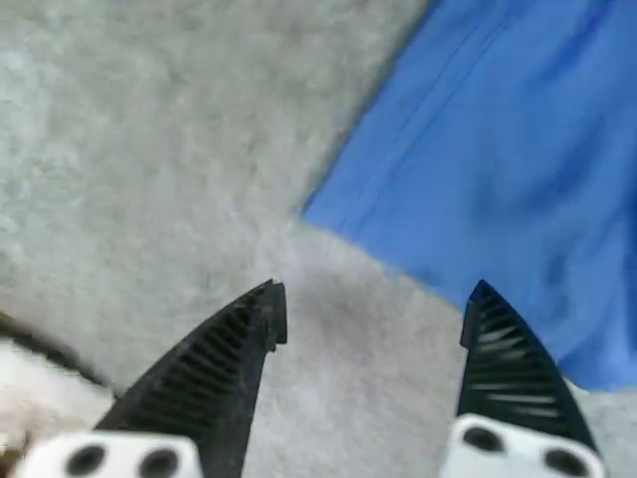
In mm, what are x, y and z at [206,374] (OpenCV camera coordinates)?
(-22, 29, 94)

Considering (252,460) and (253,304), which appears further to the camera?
(252,460)

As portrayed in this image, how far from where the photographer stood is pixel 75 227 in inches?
6.06

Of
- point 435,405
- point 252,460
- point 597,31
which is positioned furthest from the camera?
point 252,460

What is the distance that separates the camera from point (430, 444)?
7.79 inches

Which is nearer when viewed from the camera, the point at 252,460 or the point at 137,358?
the point at 137,358

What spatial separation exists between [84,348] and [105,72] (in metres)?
0.114

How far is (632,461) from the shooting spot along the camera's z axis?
0.634ft

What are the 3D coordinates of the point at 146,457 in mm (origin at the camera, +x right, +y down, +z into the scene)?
(-26, 35, 72)

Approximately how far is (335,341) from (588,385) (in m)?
0.091

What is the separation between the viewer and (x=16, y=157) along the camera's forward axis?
0.142 meters

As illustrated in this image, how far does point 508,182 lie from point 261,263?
82mm

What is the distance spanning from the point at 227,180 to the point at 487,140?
7.7 cm

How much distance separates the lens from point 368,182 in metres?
0.136

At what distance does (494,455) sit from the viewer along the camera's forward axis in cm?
7.2

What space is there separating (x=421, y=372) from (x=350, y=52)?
12.1 centimetres

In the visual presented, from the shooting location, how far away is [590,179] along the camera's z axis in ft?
0.419

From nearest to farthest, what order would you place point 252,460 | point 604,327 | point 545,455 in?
point 545,455, point 604,327, point 252,460

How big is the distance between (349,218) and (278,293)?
0.035 metres

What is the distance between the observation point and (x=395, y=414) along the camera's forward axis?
0.190 m

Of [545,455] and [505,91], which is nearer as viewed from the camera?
[545,455]

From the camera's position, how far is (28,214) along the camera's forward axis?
0.153 m

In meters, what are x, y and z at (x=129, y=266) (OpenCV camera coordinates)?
(-0.065, 0.011, 0.161)
